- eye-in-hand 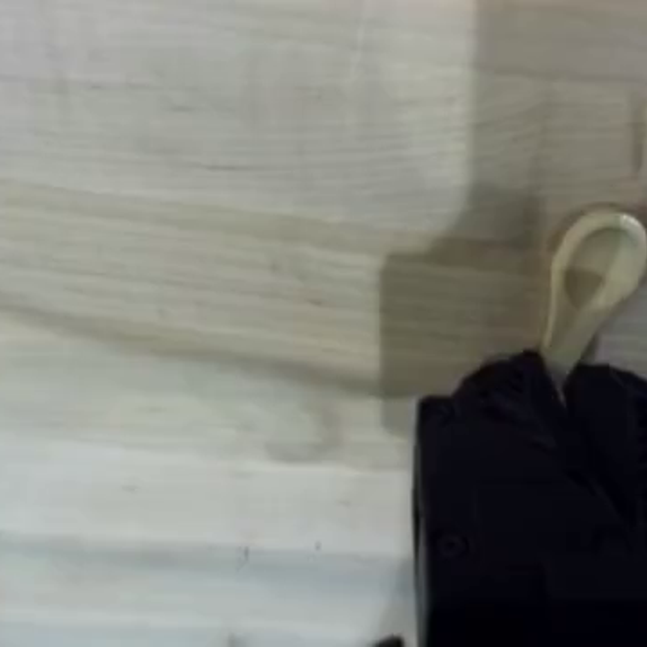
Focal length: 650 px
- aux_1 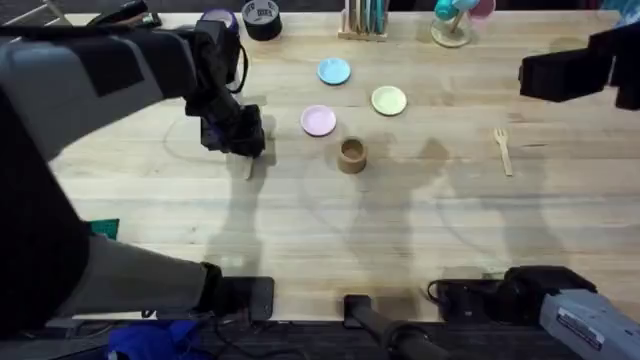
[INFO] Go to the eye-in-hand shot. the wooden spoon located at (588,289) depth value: 0.204 meters
